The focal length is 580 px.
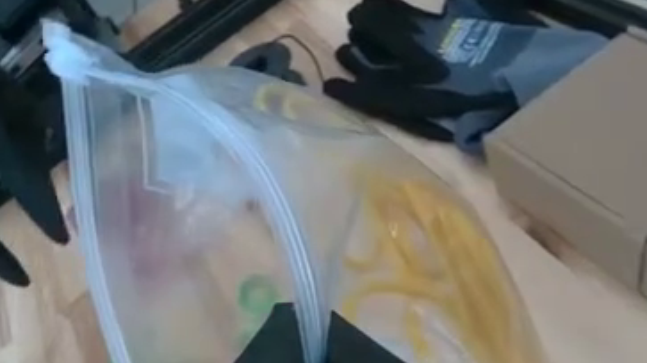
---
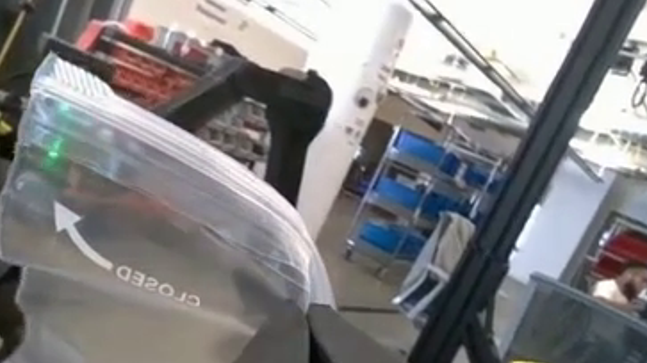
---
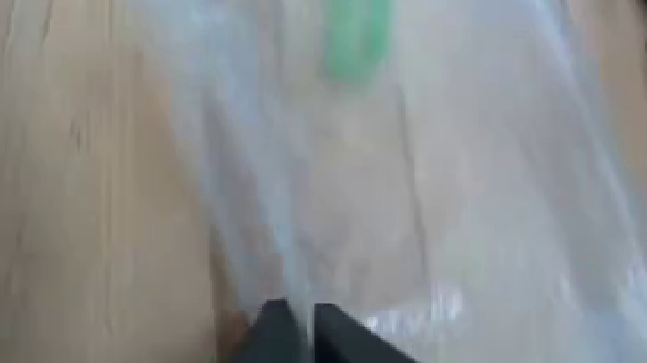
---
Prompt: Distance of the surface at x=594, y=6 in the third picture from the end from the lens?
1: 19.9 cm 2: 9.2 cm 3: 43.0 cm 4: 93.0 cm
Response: 3: 43.0 cm

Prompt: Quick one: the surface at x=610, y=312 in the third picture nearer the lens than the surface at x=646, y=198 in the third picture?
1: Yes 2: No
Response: 1: Yes

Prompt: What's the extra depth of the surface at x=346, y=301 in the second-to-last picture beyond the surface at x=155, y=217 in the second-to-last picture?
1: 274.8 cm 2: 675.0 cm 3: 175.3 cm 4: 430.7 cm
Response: 4: 430.7 cm

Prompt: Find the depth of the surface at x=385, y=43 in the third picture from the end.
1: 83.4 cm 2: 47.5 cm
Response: 2: 47.5 cm

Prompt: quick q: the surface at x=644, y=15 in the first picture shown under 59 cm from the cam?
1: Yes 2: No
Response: 1: Yes

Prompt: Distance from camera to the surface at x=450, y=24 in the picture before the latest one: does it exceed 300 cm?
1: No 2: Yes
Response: 2: Yes

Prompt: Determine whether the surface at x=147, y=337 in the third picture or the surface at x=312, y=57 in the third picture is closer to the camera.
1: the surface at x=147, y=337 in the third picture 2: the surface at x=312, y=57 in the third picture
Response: 1: the surface at x=147, y=337 in the third picture

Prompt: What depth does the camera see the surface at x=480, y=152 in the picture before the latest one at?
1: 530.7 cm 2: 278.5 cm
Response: 1: 530.7 cm

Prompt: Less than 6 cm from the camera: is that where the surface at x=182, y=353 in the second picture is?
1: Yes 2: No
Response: 2: No

